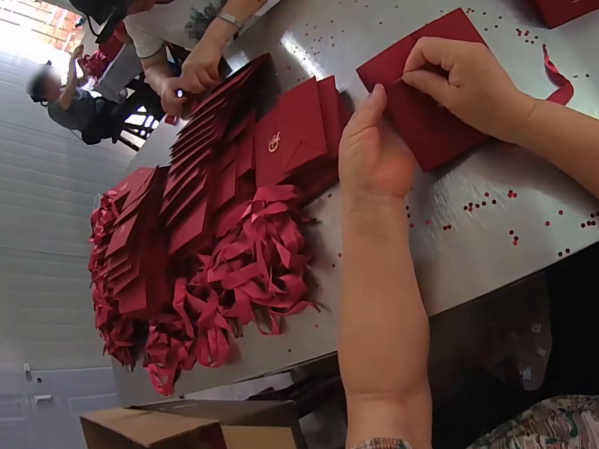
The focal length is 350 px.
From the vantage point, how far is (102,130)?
6.120 feet

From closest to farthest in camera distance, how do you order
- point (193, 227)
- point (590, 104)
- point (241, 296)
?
1. point (590, 104)
2. point (241, 296)
3. point (193, 227)

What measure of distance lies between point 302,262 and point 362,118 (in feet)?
0.685

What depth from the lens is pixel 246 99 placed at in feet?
1.919

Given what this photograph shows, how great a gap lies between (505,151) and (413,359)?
242mm

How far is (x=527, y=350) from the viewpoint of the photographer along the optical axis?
0.844 meters

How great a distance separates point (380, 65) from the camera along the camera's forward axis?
309 mm

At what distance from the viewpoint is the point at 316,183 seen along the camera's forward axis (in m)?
0.466

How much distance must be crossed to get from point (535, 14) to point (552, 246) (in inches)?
11.60

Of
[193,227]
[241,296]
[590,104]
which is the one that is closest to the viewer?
[590,104]

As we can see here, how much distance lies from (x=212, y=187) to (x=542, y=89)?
1.601ft

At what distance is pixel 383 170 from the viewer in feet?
1.036

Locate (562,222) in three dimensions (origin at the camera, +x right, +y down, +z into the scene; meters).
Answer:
(0.252, -0.006, 0.265)

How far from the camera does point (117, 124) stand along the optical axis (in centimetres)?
197.1

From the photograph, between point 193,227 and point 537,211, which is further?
point 193,227

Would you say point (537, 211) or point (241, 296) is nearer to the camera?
point (537, 211)

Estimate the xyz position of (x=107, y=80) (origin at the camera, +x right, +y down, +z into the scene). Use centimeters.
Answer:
(-104.8, -74.8, 150.2)

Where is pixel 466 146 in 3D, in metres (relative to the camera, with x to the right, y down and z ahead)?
(0.172, -0.085, 0.328)

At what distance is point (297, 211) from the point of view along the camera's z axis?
0.471 metres

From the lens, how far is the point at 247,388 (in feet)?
4.861

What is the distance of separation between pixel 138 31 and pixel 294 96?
2.126ft

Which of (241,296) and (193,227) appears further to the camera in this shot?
(193,227)

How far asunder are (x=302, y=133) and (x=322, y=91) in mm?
71
